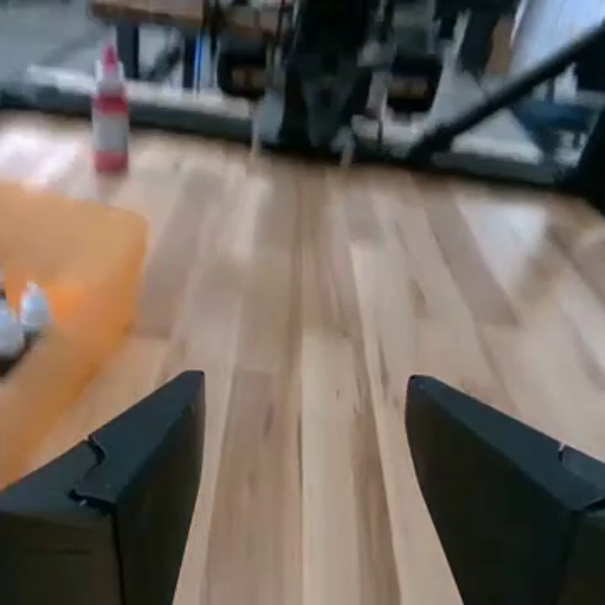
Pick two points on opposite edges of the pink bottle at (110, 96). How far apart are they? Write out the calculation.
True span ≈ 12.1 cm
Edges: (110, 46), (110, 173)
Span in pixels = 173 − 46 = 127 px
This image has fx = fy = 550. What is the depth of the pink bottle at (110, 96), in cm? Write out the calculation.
Depth = focal length × true span / span in pixels = 550 × 12.1 / 127 = 52.4 cm
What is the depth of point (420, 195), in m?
0.623
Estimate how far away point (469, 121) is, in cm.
66.1
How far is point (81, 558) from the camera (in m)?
0.049
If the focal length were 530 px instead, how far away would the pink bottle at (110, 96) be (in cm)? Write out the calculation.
Depth = focal length × true span / span in pixels = 530 × 12.1 / 127 = 50.5 cm
